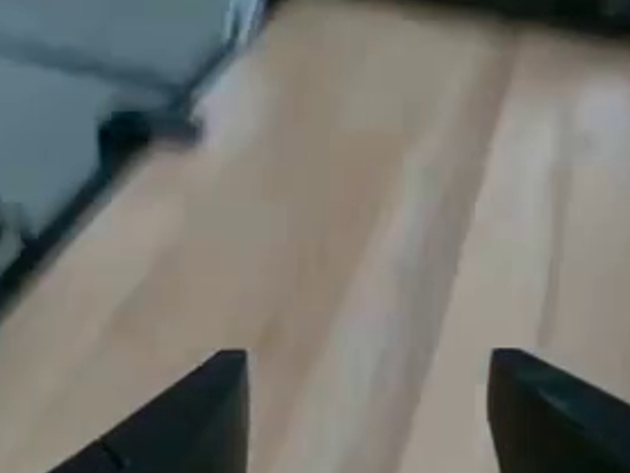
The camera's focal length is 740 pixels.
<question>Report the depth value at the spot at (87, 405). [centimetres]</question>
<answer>around 28.8 centimetres</answer>
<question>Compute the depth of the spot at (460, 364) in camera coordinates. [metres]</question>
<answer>around 0.314 metres</answer>
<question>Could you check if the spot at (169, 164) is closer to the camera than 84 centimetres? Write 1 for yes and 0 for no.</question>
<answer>1</answer>
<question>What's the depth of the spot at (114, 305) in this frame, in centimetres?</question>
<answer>around 32.9 centimetres</answer>
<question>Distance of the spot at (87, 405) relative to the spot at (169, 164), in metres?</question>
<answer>around 0.162 metres</answer>
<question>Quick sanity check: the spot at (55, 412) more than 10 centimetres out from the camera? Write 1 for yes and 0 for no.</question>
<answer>1</answer>
